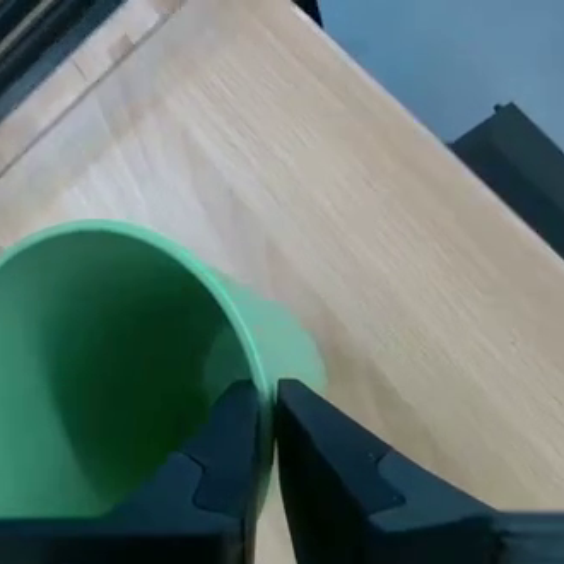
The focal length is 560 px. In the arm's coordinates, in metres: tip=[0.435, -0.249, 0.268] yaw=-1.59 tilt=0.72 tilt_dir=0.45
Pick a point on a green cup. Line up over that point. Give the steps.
Green cup: pixel (108, 334)
Going straight down, the gripper lands at: (360, 430)
Error right in the picture ≈ -0.055 m
Error up in the picture ≈ 0.024 m
Picture right, in the arm's axes = (cos(yaw), sin(yaw)) = (cos(-1.59), sin(-1.59)) = (-0.019, -1.000)
Picture up, in the arm's axes = (-sin(yaw), cos(yaw)) = (1.000, -0.019)
Move = error right * picture right + error up * picture up = -0.055 * (-0.019, -1.000) + 0.024 * (1.000, -0.019) = (0.025, 0.055) m
Goal = tip + move = (0.435, -0.249) + (0.025, 0.055) = (0.460, -0.194) m
Distance to move = sqrt(0.025^2 + 0.055^2) = 0.060 m
Lined up to begin with (within 0.02 m)? 0.060 >= 0.02, so no
